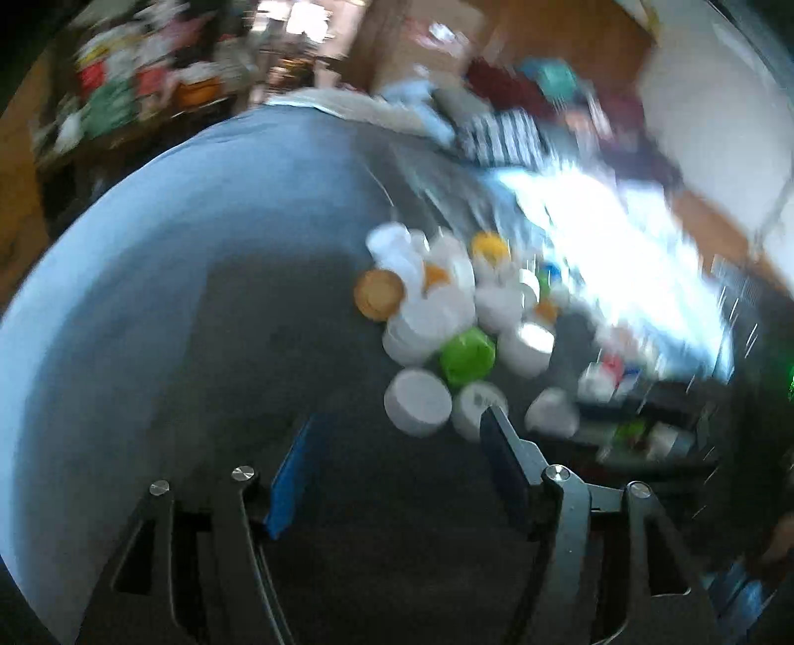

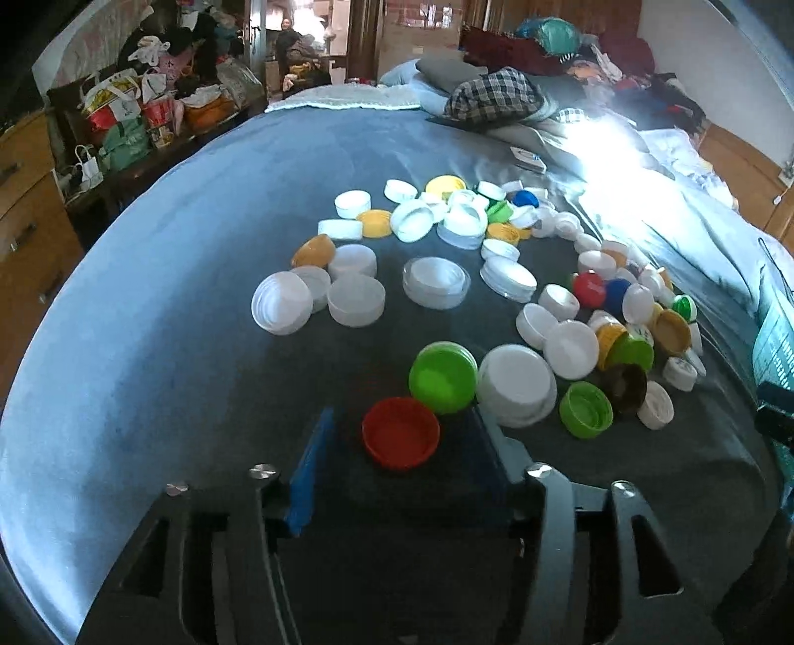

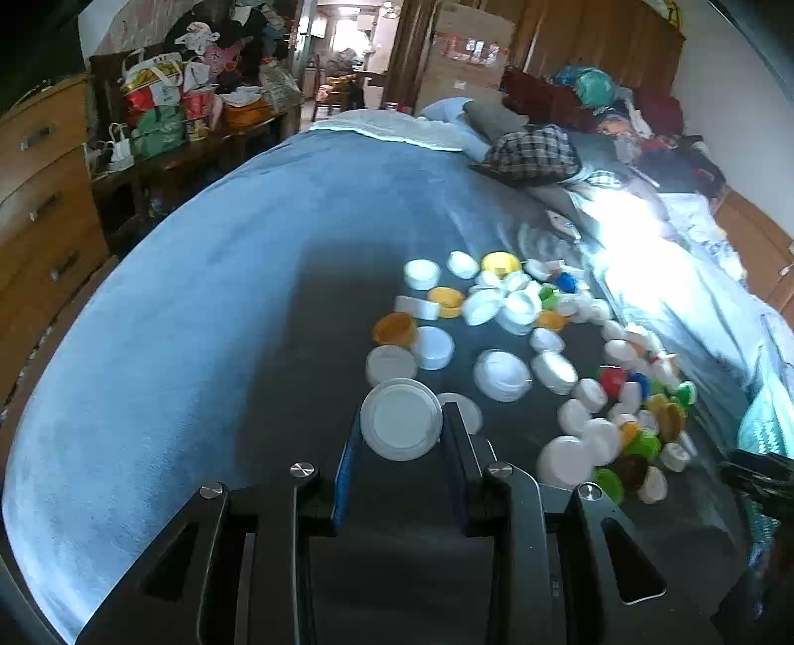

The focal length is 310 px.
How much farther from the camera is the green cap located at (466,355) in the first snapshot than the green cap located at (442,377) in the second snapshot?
1.3 inches
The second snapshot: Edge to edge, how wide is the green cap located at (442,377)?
1.1 inches
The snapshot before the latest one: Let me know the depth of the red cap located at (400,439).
4.6 inches
